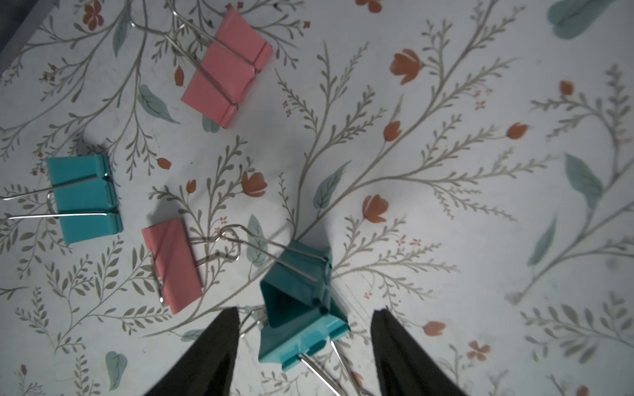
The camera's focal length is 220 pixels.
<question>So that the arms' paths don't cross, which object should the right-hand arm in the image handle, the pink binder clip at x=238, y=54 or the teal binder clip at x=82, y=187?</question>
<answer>the pink binder clip</answer>
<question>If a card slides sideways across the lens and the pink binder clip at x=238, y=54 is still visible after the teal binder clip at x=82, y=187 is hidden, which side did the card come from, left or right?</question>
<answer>left</answer>
